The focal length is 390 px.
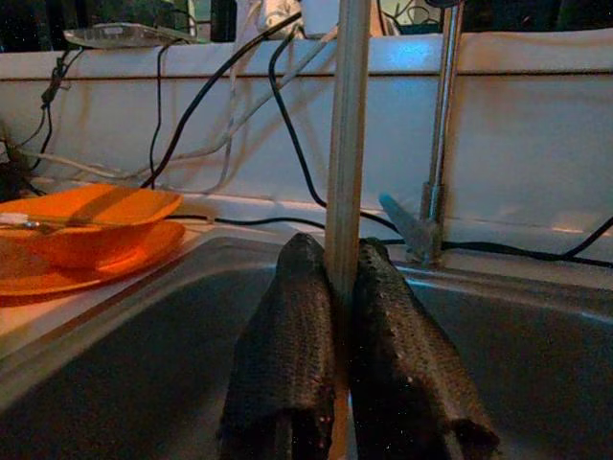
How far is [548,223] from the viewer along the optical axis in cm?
41.2

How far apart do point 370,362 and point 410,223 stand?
0.33 metres

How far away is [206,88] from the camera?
1.415ft

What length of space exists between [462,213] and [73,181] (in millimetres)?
581

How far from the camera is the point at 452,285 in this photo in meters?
0.37

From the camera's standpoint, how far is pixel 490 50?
358mm

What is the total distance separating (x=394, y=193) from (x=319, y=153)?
3.91 inches

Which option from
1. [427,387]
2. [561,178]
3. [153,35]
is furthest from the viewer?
[153,35]

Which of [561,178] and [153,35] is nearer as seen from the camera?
[561,178]

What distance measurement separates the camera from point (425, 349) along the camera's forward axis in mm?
61

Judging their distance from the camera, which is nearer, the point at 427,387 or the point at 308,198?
the point at 427,387

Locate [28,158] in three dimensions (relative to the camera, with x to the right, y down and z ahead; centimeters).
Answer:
(-45.7, -11.1, 63.7)

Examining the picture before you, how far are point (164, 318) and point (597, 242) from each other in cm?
44.1

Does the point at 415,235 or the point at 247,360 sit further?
the point at 415,235

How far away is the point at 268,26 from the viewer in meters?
0.44

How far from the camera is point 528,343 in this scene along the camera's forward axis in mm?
347

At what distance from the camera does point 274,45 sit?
42.9 cm

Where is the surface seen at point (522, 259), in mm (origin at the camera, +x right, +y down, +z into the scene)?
(237, 37, 414)

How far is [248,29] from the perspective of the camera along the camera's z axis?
19.52 inches

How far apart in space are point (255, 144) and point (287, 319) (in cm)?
44.3

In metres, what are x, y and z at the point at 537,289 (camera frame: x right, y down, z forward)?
(0.222, 0.061, 0.362)

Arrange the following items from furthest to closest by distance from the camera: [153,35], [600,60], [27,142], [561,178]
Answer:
[27,142] > [153,35] > [561,178] > [600,60]

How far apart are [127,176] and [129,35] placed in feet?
0.63
